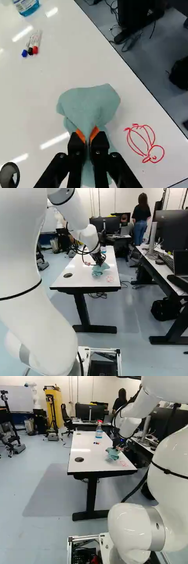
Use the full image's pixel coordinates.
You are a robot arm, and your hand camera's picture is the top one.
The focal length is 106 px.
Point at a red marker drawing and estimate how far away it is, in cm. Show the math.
Pixel: (145, 143)
Edge pixels: (132, 150), (155, 137)
Size in the image = √((155 - 132)² + (150 - 137)²) = 26 px
Physical size ≈ 6.4 cm
Depth = focal length · physical size / size in the image = 106 · 6.4 / 26 = 26.1 cm
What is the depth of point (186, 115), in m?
0.89
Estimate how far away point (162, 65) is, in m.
1.04
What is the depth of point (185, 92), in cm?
93.3
